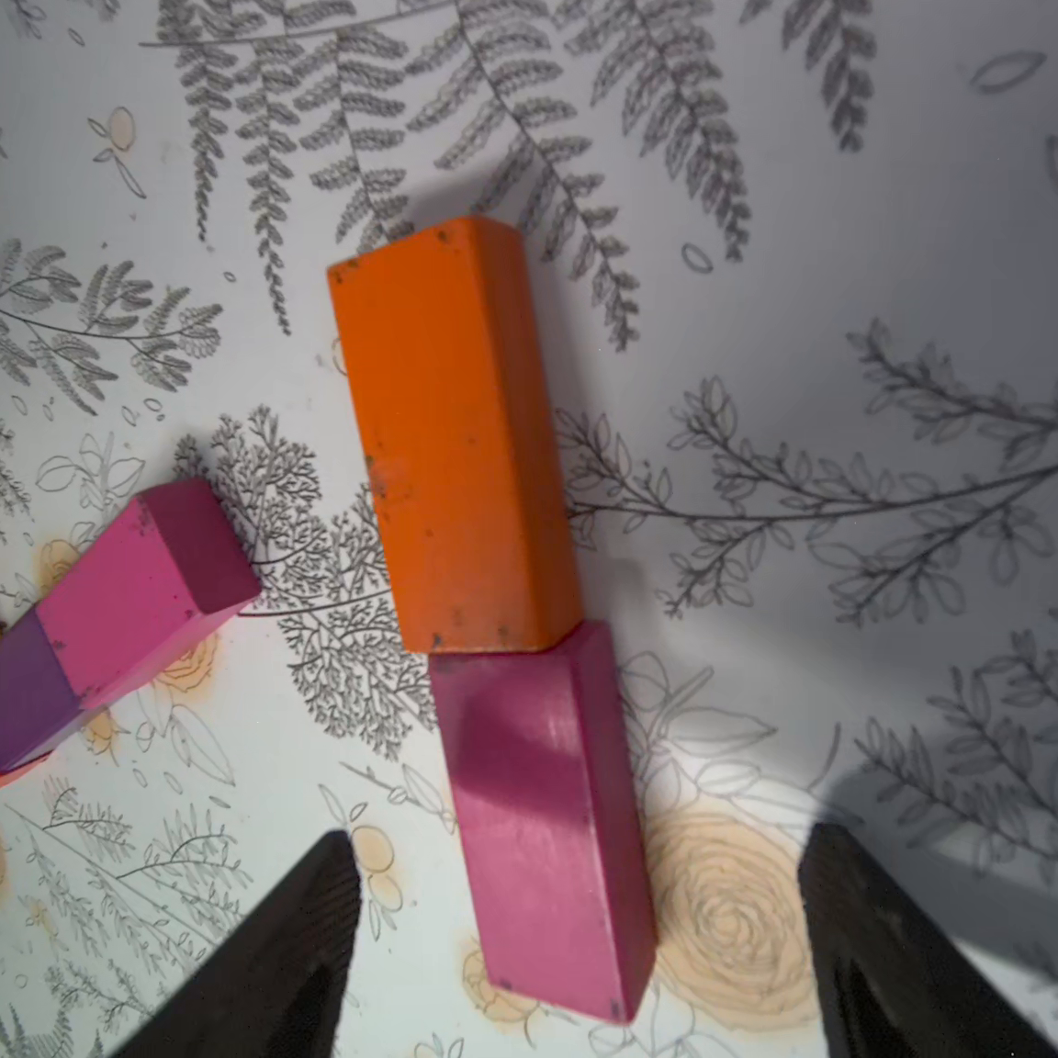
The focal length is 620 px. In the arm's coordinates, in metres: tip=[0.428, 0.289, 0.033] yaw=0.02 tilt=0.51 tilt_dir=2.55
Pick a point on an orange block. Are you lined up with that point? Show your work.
Orange block: at (459, 435)
Spot straight below the gripper: (580, 861)
Offset right in the image ≈ -0.019 m
Offset up in the image ≈ 0.061 m
Image right, in the arm's axes = (cos(yaw), sin(yaw)) = (cos(0.02), sin(0.02)) = (1.000, 0.020)
Image up, in the arm's axes = (-sin(yaw), cos(yaw)) = (-0.020, 1.000)
Move = offset right × image right + offset up × image up = -0.019 × (1.000, 0.020) + 0.061 × (-0.020, 1.000) = (-0.020, 0.061) m
New position = tip + move = (0.428, 0.289) + (-0.020, 0.061) = (0.408, 0.350) m
Length of the move = √((-0.020)² + 0.061²) = 0.064 m
Lined up (within 0.02 m)? 0.064 ≥ 0.02, so no
